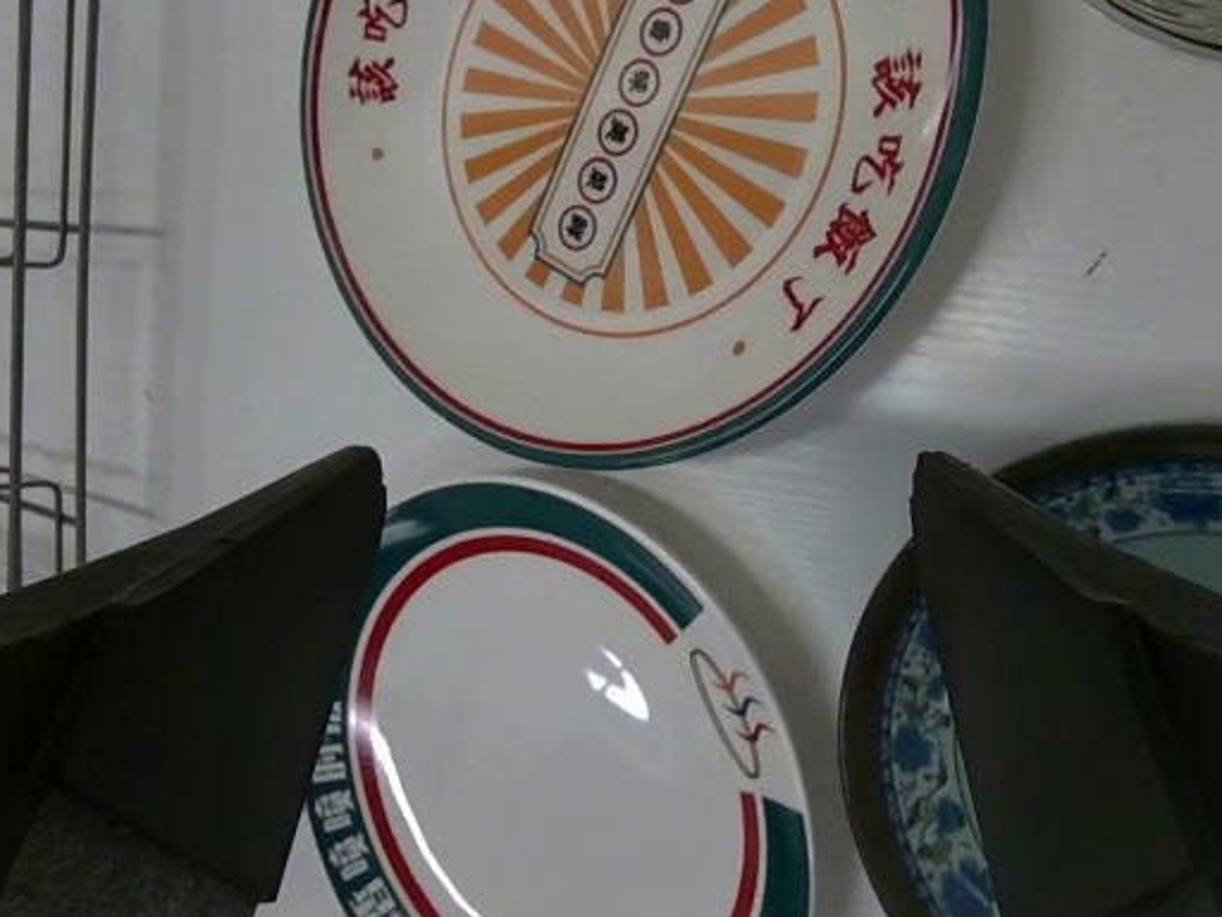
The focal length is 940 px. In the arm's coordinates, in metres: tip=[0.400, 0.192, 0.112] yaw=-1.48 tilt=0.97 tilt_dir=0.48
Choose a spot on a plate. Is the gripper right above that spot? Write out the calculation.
Plate: at (645, 48)
Spot straight below the gripper: (844, 429)
Offset right in the image ≈ -0.053 m
Offset up in the image ≈ 0.099 m
Image right, in the arm's axes = (cos(yaw), sin(yaw)) = (cos(-1.48), sin(-1.48)) = (0.091, -0.996)
Image up, in the arm's axes = (-sin(yaw), cos(yaw)) = (0.996, 0.091)
Move = offset right × image right + offset up × image up = -0.053 × (0.091, -0.996) + 0.099 × (0.996, 0.091) = (0.094, 0.062) m
New position = tip + move = (0.400, 0.192) + (0.094, 0.062) = (0.494, 0.254) m
Distance to move = √(0.094² + 0.062²) = 0.113 m
Lined up (within 0.02 m)? 0.113 ≥ 0.02, so no
